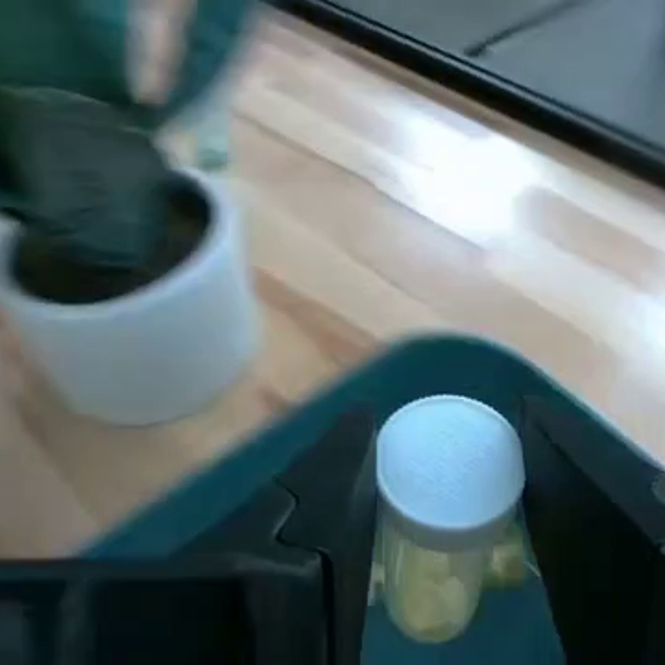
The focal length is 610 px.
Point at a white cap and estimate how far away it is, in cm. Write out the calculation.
Location: (447, 442)
Edges: (450, 396), (450, 549)
Apparent span = 549 − 396 = 153 px
Physical span ≈ 2.5 cm
Depth = focal length × physical span / apparent span = 610 × 2.5 / 153 = 10.0 cm
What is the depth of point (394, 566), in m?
0.11
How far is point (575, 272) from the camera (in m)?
0.34
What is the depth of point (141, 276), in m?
0.23
